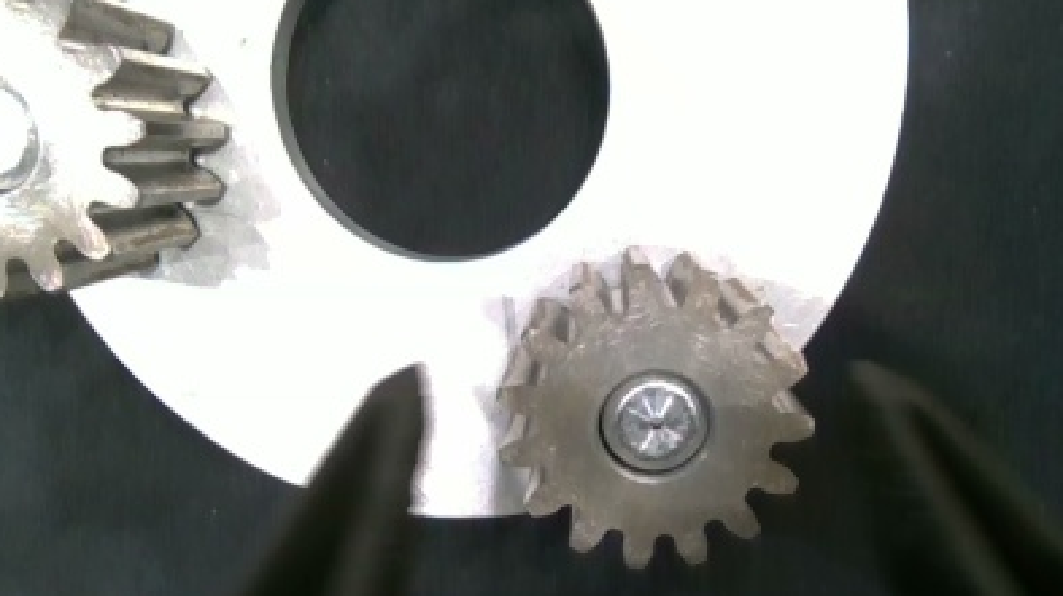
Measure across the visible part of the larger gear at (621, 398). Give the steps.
Actual size: about 3.8 cm
Edges: (512, 364), (774, 447)
Apparent size = sqrt((774 - 512)^2 + (447 - 364)^2) = 275 px
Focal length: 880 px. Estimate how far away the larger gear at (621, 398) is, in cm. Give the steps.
Distance = focal length * actual size / apparent size = 880 * 3.8 / 275 = 12.2 cm
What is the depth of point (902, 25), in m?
0.126
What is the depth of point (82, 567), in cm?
16.4
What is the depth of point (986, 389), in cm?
14.6
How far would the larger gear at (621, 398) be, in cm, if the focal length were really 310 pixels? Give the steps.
Distance = focal length * actual size / apparent size = 310 * 3.8 / 275 = 4.3 cm
